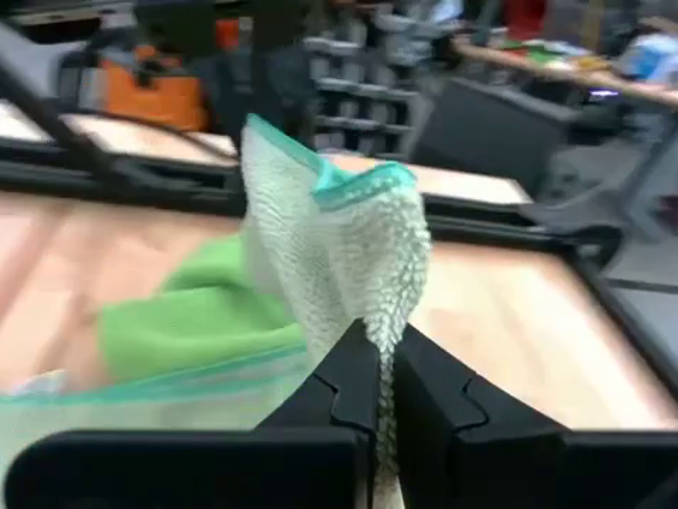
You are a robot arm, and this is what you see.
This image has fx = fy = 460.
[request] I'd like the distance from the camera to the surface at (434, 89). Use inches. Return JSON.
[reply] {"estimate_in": 83.3}
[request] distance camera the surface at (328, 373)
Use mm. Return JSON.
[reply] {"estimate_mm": 75}
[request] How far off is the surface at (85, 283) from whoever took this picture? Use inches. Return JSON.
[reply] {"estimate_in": 13.9}
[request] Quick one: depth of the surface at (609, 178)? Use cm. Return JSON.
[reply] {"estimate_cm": 294.9}
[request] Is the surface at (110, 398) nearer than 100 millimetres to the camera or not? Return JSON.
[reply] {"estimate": false}
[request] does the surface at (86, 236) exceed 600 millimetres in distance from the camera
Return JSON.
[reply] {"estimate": false}
